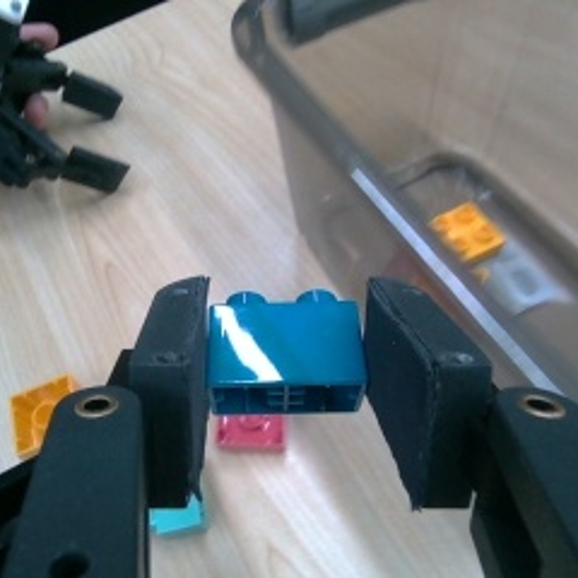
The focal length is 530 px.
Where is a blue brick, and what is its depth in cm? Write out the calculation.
Location: (285, 362)
Endpoints: (286, 304), (286, 413)
Apparent size = 413 - 304 = 109 px
True size ≈ 2.2 cm
Distance = focal length × true size / apparent size = 530 × 2.2 / 109 = 10.7 cm
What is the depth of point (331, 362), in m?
0.098
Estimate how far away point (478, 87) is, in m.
0.297
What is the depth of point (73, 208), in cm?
35.4
